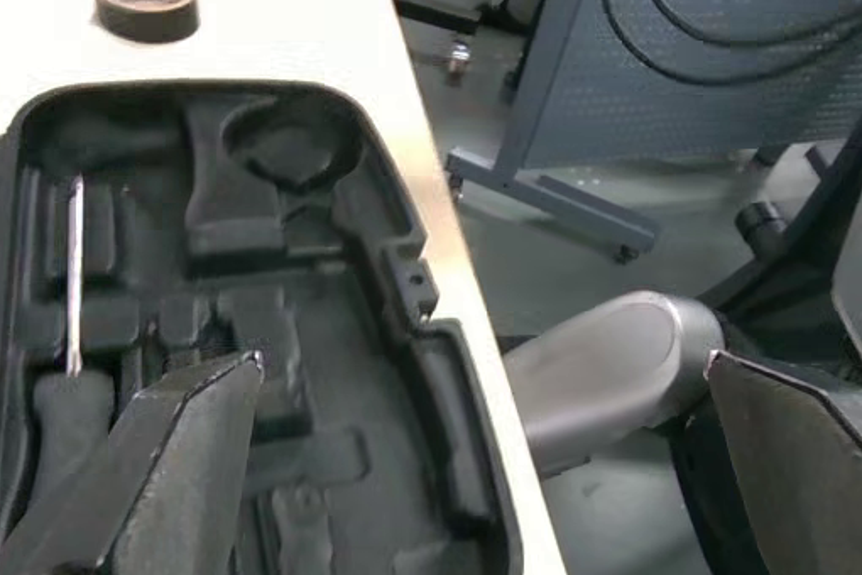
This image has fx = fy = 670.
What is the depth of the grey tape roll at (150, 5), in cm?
32.8
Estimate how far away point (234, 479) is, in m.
0.09
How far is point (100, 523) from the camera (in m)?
0.06
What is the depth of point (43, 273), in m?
0.23
